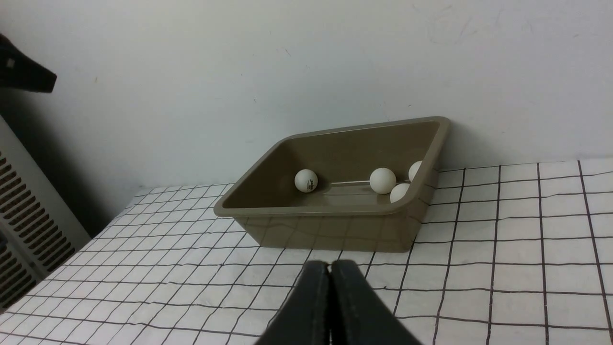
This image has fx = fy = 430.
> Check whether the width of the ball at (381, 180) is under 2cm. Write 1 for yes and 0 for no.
0
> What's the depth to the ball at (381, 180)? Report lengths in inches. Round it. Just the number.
25
